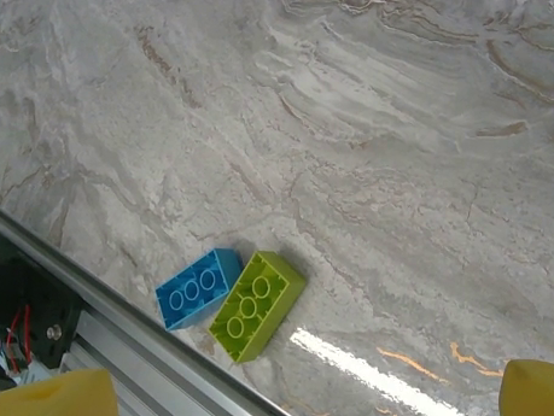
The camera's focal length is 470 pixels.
<question>Looking at this photo, what's the depth of the blue lego at pixel (198,286)?
A: 31.5 centimetres B: 14.9 centimetres C: 7.0 centimetres</question>
<answer>A</answer>
<question>Estimate the camera's range to the table at pixel (456,99).
A: 51.4 centimetres B: 105.8 centimetres C: 217.8 centimetres D: 25.0 centimetres</question>
<answer>D</answer>
<question>What's the distance to the green lego at pixel (257,303) from the camera position?
A: 218.1 centimetres B: 28.6 centimetres C: 110.8 centimetres D: 56.3 centimetres</question>
<answer>B</answer>
<question>I want the one farther from the camera, the spot at (420,234) or the spot at (219,130).
A: the spot at (420,234) B: the spot at (219,130)</question>
<answer>B</answer>
<question>What's the depth to the spot at (319,214)?
A: 9.0 centimetres B: 16.2 centimetres C: 29.2 centimetres</question>
<answer>C</answer>
<question>depth from camera for the spot at (507,315)
A: 22.2 centimetres B: 11.6 centimetres</question>
<answer>A</answer>
<question>I'd like the distance from the camera to the spot at (216,300).
A: 9.3 centimetres B: 16.8 centimetres C: 30.4 centimetres D: 5.1 centimetres</question>
<answer>C</answer>
<question>Along the viewing direction, how far away is the spot at (17,109)?
A: 89.4 centimetres B: 54.0 centimetres C: 32.6 centimetres D: 19.7 centimetres</question>
<answer>B</answer>
